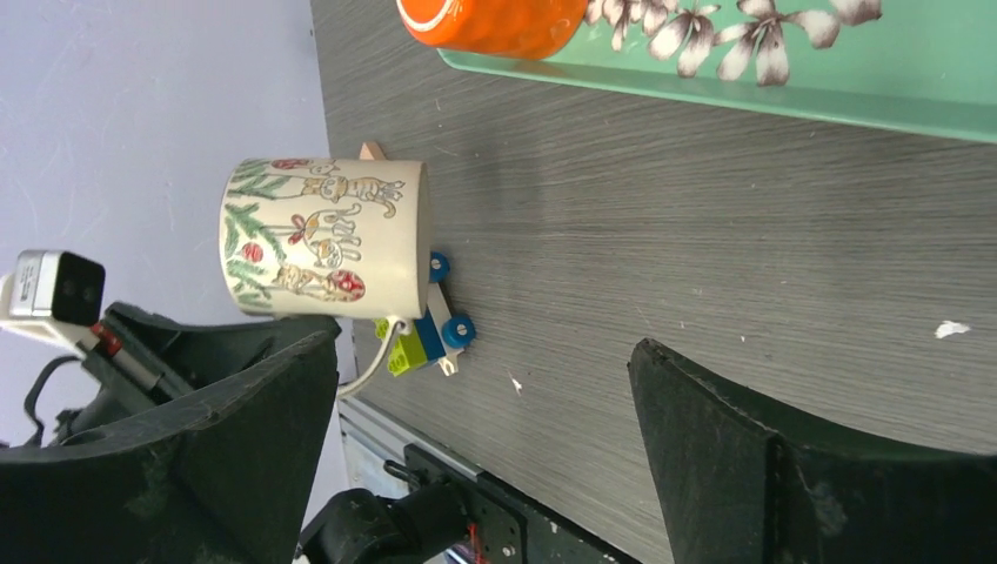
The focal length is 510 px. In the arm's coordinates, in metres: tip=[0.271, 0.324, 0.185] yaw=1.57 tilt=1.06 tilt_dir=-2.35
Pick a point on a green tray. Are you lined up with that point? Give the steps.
Green tray: at (902, 76)
Spot straight below the gripper: (754, 279)
Gap right in the picture ≈ 0.050 m
Gap up in the picture ≈ 0.088 m
Picture right, in the arm's axes = (cos(yaw), sin(yaw)) = (cos(1.57), sin(1.57)) = (0.001, 1.000)
Picture up, in the arm's axes = (-sin(yaw), cos(yaw)) = (-1.000, 0.001)
Move = gap right * picture right + gap up * picture up = 0.050 * (0.001, 1.000) + 0.088 * (-1.000, 0.001) = (-0.088, 0.050) m
New position = tip + move = (0.271, 0.324) + (-0.088, 0.050) = (0.183, 0.374) m
Distance to move = sqrt((-0.088)^2 + 0.050^2) = 0.101 m
Lined up (within 0.02 m)? 0.101 >= 0.02, so no
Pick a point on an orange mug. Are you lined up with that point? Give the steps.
Orange mug: at (507, 28)
Spot straight below the gripper: (754, 279)
Gap right in the picture ≈ -0.121 m
Gap up in the picture ≈ 0.131 m
Picture right, in the arm's axes = (cos(yaw), sin(yaw)) = (cos(1.57), sin(1.57)) = (0.001, 1.000)
Picture up, in the arm's axes = (-sin(yaw), cos(yaw)) = (-1.000, 0.001)
Move = gap right * picture right + gap up * picture up = -0.121 * (0.001, 1.000) + 0.131 * (-1.000, 0.001) = (-0.131, -0.121) m
New position = tip + move = (0.271, 0.324) + (-0.131, -0.121) = (0.140, 0.203) m
Distance to move = sqrt((-0.131)^2 + (-0.121)^2) = 0.178 m
Lined up (within 0.02 m)? 0.178 >= 0.02, so no
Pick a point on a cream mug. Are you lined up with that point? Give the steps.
Cream mug: at (327, 222)
Spot straight below the gripper: (754, 279)
Gap right in the picture ≈ -0.165 m
Gap up in the picture ≈ 0.026 m
Picture right, in the arm's axes = (cos(yaw), sin(yaw)) = (cos(1.57), sin(1.57)) = (0.001, 1.000)
Picture up, in the arm's axes = (-sin(yaw), cos(yaw)) = (-1.000, 0.001)
Move = gap right * picture right + gap up * picture up = -0.165 * (0.001, 1.000) + 0.026 * (-1.000, 0.001) = (-0.026, -0.165) m
New position = tip + move = (0.271, 0.324) + (-0.026, -0.165) = (0.245, 0.159) m
Distance to move = sqrt((-0.026)^2 + (-0.165)^2) = 0.167 m
Lined up (within 0.02 m)? 0.167 >= 0.02, so no
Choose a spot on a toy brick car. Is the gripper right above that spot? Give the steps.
Toy brick car: at (434, 343)
Spot straight below the gripper: (754, 279)
Gap right in the picture ≈ -0.248 m
Gap up in the picture ≈ -0.090 m
Picture right, in the arm's axes = (cos(yaw), sin(yaw)) = (cos(1.57), sin(1.57)) = (0.001, 1.000)
Picture up, in the arm's axes = (-sin(yaw), cos(yaw)) = (-1.000, 0.001)
Move = gap right * picture right + gap up * picture up = -0.248 * (0.001, 1.000) + (-0.090) * (-1.000, 0.001) = (0.090, -0.248) m
New position = tip + move = (0.271, 0.324) + (0.090, -0.248) = (0.361, 0.076) m
Distance to move = sqrt(0.090^2 + (-0.248)^2) = 0.264 m
Lined up (within 0.02 m)? 0.264 >= 0.02, so no
